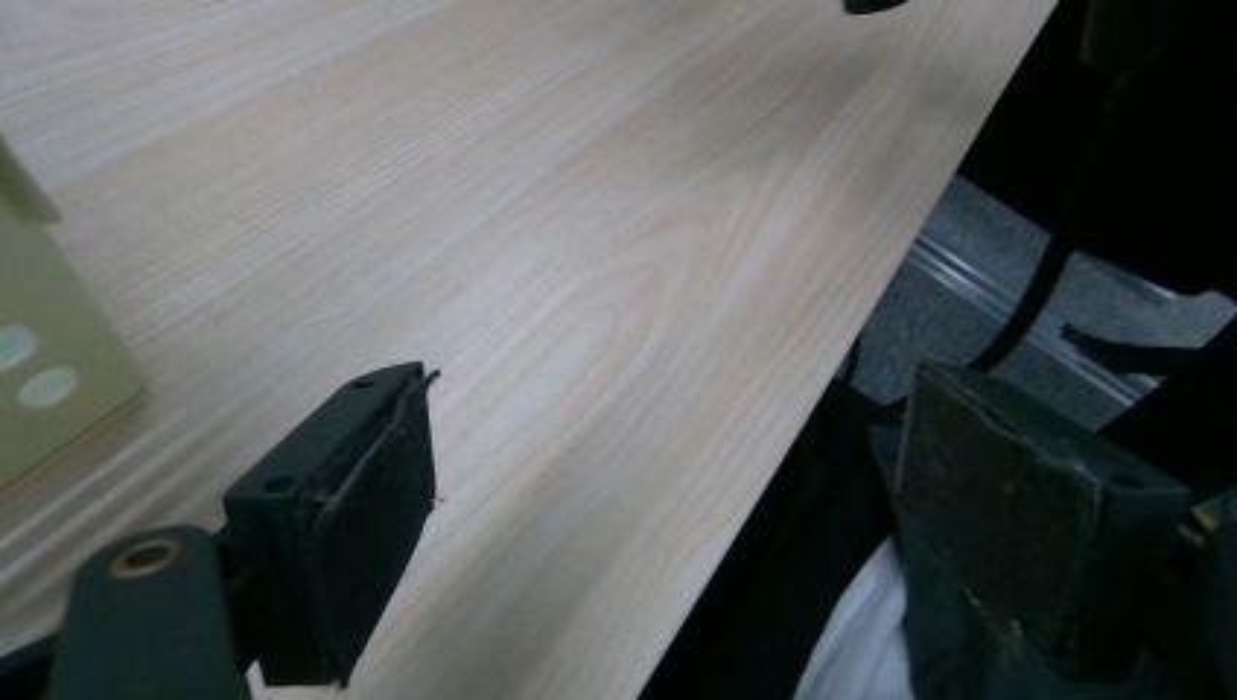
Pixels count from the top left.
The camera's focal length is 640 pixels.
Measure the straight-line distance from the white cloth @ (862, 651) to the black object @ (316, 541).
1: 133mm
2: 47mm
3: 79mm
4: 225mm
4

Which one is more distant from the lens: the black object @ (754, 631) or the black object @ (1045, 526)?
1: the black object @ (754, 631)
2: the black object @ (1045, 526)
1

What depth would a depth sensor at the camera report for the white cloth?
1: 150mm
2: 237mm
2

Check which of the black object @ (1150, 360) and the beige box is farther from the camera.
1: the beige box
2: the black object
2

